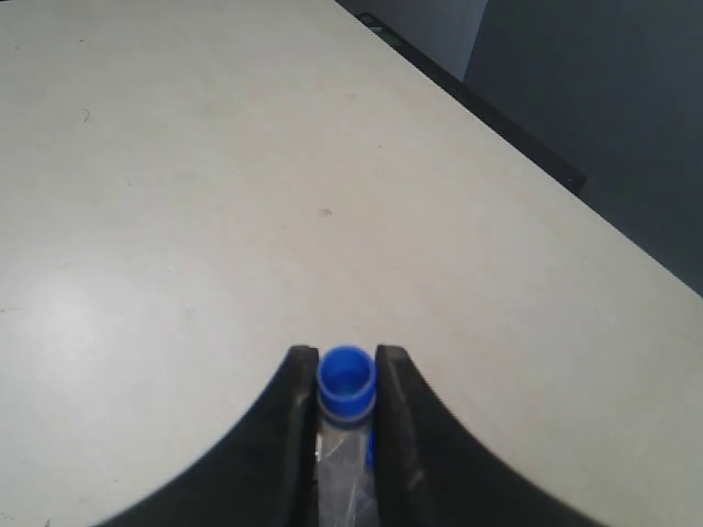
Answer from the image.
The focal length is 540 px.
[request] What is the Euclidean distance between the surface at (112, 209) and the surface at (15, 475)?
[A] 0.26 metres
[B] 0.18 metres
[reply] [B]
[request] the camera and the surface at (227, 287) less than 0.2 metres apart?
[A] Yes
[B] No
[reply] [B]
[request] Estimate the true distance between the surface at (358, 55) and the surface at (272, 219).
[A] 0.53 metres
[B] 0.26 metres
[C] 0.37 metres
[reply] [B]
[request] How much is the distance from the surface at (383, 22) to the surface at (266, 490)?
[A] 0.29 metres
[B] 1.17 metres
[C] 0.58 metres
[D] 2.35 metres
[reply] [B]
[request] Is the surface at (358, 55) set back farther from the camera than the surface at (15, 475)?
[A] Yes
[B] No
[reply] [A]
